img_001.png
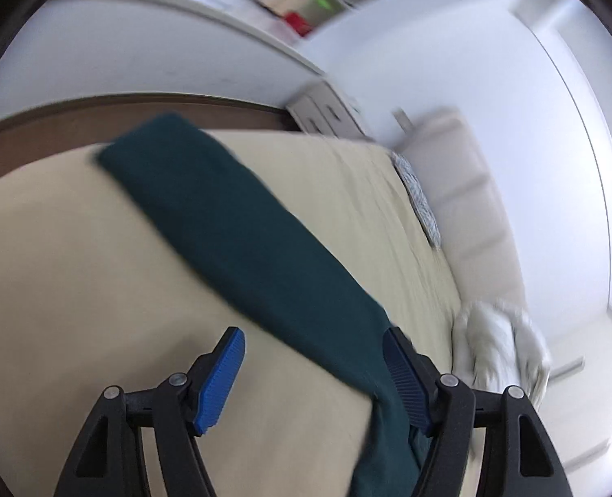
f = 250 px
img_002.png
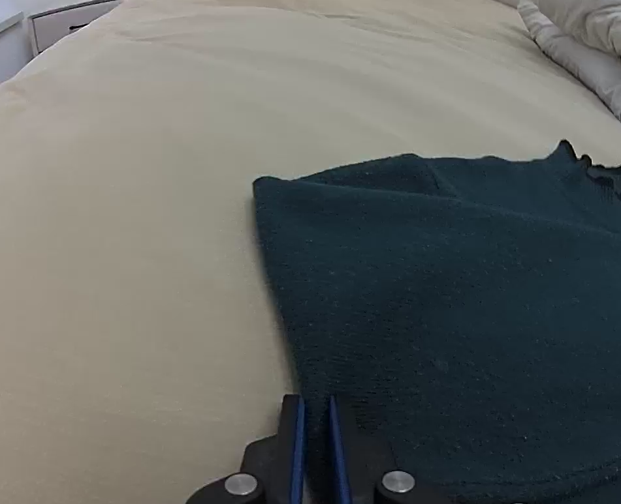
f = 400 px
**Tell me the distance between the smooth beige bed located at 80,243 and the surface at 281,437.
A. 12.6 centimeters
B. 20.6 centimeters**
A. 12.6 centimeters

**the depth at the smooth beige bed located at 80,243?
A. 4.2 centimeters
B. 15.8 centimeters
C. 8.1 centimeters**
B. 15.8 centimeters

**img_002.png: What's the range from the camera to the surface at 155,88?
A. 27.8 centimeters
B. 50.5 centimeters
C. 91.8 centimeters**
A. 27.8 centimeters

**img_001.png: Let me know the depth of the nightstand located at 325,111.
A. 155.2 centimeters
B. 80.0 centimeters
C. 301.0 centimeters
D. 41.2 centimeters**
A. 155.2 centimeters

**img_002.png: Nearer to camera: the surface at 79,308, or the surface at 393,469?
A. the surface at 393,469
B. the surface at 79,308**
A. the surface at 393,469

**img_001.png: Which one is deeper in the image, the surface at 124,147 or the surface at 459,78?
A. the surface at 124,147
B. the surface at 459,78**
B. the surface at 459,78

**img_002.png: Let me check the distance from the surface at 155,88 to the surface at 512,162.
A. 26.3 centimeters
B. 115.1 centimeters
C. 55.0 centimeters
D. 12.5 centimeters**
A. 26.3 centimeters

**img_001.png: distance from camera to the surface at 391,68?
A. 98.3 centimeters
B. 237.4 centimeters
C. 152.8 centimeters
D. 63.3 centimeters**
C. 152.8 centimeters

